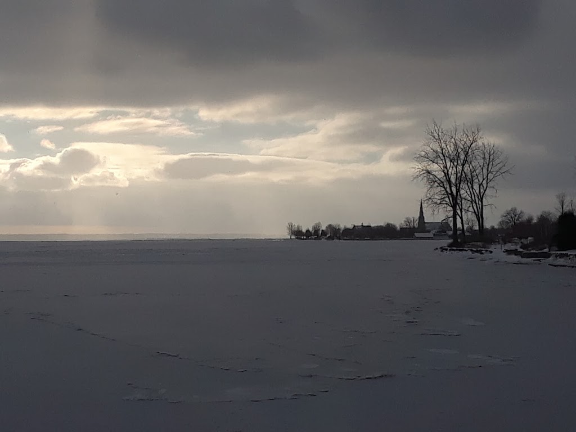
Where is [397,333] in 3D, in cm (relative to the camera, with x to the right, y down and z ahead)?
(151, 161, 784)

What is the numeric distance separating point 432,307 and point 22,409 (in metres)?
7.36

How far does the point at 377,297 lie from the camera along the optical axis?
12.0 m

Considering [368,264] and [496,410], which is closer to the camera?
[496,410]

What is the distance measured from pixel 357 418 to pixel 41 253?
134 ft

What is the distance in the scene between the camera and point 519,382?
532 cm

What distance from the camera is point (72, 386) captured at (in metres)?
5.37

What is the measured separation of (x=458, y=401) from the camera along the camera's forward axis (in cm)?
478

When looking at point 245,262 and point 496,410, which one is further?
point 245,262

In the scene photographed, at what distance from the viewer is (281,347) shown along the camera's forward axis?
22.8 ft

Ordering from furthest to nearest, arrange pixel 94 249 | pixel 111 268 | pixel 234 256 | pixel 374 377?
pixel 94 249 > pixel 234 256 > pixel 111 268 > pixel 374 377

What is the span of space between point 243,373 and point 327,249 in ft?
149

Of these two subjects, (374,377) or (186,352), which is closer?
(374,377)

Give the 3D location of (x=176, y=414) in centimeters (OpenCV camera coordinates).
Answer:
(-88, 157, 452)

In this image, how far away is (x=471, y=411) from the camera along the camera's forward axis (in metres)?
4.52

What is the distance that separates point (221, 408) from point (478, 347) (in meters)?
3.57

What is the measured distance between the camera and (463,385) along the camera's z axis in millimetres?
5262

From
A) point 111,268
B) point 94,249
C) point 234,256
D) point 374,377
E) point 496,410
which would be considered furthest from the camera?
point 94,249

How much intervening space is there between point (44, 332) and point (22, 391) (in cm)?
303

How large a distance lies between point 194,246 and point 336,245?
16999mm

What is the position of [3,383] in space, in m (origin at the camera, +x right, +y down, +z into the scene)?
(-2.72, 1.60, 5.47)

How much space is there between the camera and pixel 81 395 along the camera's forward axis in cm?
507

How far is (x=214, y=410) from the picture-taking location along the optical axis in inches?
181
